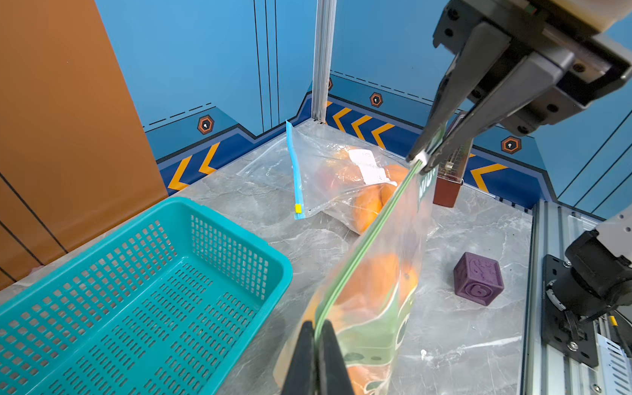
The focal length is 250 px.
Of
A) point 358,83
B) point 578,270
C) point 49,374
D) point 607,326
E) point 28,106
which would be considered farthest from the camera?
point 358,83

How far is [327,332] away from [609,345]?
60.6cm

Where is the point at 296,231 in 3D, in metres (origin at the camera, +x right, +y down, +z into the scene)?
(-0.042, 0.067, 0.542)

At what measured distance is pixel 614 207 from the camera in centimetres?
59.4

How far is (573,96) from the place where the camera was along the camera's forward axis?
150 millimetres

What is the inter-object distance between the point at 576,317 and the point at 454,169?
0.32 m

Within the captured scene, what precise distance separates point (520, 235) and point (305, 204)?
528 millimetres

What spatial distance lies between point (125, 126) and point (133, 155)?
0.06 m

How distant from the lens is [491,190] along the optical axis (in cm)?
74.2

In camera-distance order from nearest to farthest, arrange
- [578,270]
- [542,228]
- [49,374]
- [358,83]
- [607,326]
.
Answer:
[49,374], [578,270], [607,326], [542,228], [358,83]

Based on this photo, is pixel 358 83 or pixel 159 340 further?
pixel 358 83

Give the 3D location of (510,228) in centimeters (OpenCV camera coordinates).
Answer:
(45.8, 6.8, 59.0)

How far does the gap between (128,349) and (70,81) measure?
1.275 ft

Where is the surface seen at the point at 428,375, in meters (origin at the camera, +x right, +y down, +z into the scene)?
(0.162, 0.239, 0.369)

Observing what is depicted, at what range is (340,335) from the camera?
0.14 m

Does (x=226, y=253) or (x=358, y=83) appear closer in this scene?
(x=226, y=253)

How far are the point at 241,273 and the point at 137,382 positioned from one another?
0.17 metres

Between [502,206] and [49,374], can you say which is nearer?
[49,374]

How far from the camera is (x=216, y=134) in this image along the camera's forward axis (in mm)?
657

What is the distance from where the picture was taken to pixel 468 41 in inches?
5.66

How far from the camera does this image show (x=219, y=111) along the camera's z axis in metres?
0.64

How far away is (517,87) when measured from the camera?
0.14m

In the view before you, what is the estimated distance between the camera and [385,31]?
709mm
